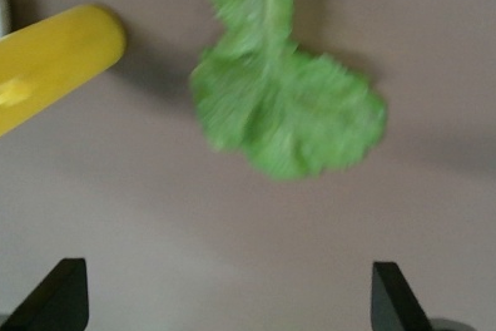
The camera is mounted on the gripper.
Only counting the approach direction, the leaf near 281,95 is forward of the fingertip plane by 15 cm.
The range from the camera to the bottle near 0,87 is 25 cm.
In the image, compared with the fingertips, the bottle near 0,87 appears higher.
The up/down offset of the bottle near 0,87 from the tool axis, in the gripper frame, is 5 cm up.
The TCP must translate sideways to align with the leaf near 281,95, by 2 cm right.
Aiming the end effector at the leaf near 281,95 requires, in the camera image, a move up.
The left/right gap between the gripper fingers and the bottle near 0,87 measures 13 cm left.
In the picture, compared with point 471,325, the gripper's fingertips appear higher.
